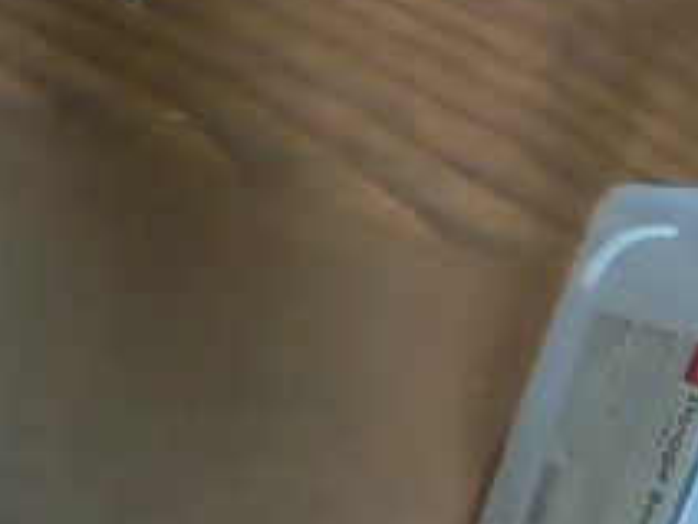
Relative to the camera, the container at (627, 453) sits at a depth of 13.2 in.
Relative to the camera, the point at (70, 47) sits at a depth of 11.9 in.
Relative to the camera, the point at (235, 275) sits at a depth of 13.2 in.
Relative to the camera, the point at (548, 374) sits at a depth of 15.1 in.
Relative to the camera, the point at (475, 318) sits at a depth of 14.9 in.
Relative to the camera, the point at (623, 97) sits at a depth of 15.3 in.
